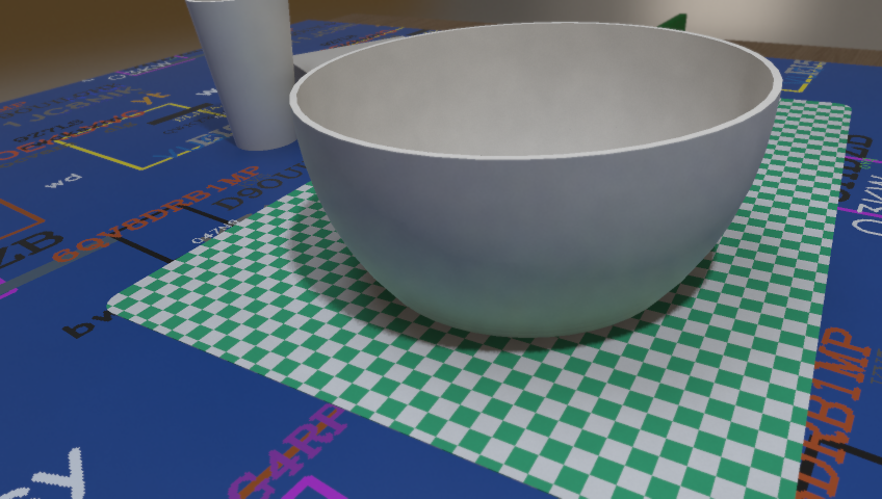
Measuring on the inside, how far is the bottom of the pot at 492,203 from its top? 0.085 m
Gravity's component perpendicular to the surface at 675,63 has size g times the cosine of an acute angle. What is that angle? 86°
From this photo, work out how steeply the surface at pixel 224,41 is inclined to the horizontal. 84°
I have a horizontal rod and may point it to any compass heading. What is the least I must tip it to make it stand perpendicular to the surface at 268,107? 6°
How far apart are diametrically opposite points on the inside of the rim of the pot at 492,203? 0.206 m
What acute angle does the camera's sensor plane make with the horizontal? 60°
